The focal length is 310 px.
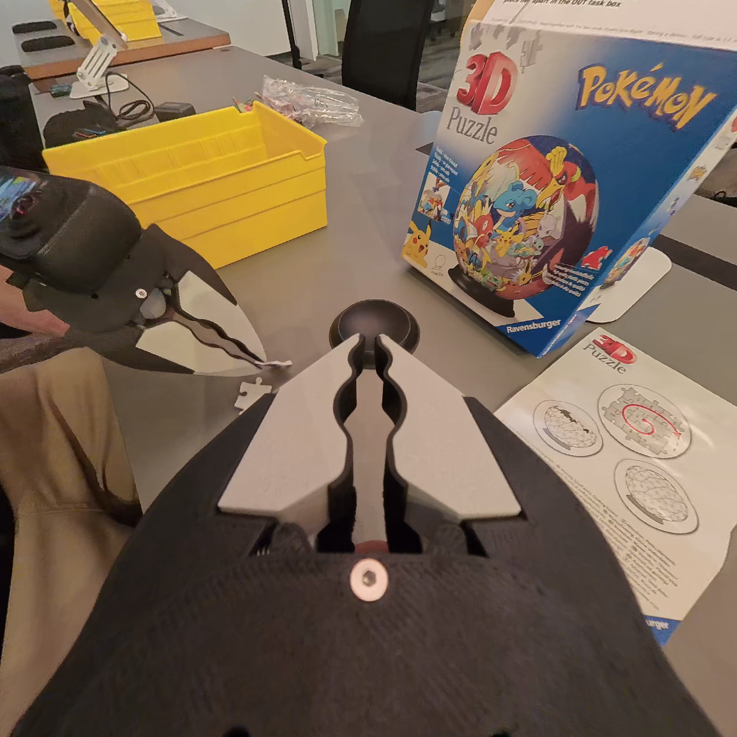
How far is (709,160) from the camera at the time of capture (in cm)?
18.3

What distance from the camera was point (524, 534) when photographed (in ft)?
0.197

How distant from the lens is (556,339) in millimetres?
259

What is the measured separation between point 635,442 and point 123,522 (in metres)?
0.451

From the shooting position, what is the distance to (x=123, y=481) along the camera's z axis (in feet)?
0.991

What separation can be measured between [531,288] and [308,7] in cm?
540.6

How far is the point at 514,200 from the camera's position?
0.248m

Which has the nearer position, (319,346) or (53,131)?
(319,346)

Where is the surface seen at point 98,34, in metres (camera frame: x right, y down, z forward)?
(-1.029, -1.273, 1.178)

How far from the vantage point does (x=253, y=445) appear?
3.07 inches

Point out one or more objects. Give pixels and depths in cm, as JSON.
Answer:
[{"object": "white folded instruction sheet", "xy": [598, 470], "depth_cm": 22.5}, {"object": "tall blue-and-white cardboard puzzle box", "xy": [566, 191], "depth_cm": 22.0}]

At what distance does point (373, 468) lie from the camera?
23.6 cm

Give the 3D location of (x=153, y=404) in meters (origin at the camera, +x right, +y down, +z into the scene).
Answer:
(-0.193, 0.032, 0.278)

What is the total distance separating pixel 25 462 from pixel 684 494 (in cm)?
50.5

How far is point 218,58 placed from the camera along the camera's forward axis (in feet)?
3.812

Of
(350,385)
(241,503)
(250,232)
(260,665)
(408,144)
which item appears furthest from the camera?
(408,144)

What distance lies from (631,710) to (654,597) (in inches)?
8.56

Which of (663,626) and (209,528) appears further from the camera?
(663,626)
